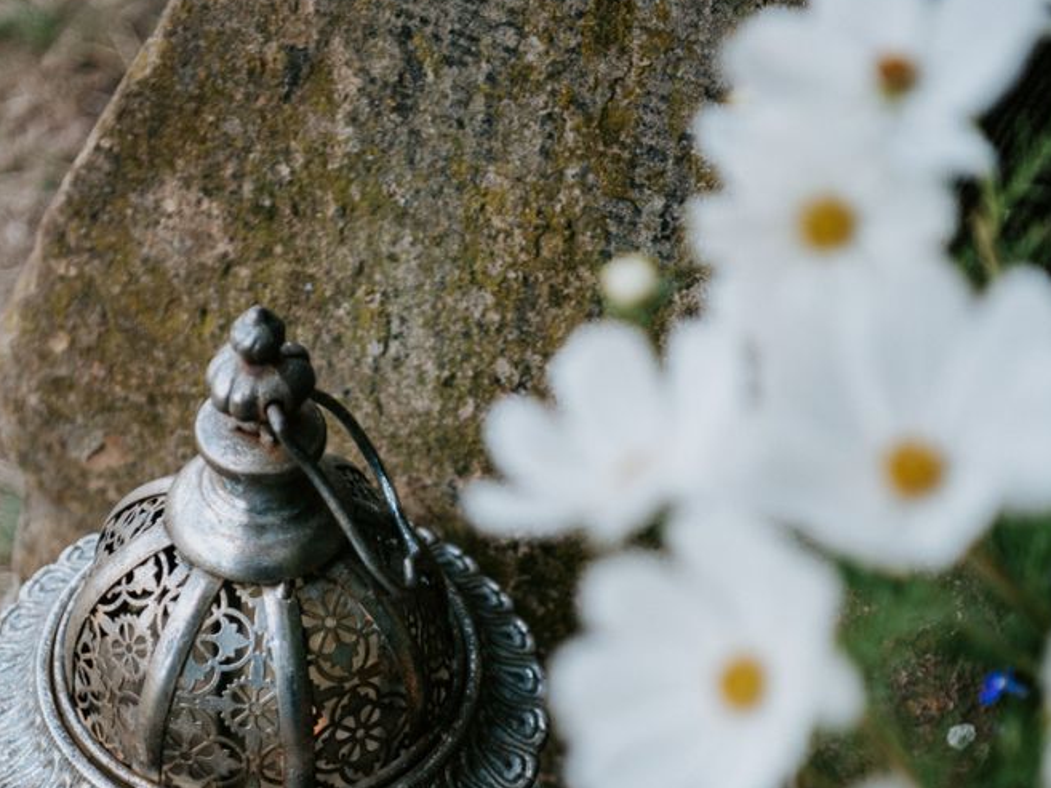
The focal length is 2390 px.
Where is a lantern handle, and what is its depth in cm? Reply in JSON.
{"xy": [333, 496], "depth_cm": 67.4}
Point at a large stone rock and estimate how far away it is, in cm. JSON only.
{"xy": [363, 168], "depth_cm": 88.2}
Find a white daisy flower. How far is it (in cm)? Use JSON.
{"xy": [701, 680], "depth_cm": 43.8}
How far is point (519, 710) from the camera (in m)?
0.754
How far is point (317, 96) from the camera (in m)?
0.885
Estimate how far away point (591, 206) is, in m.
0.857
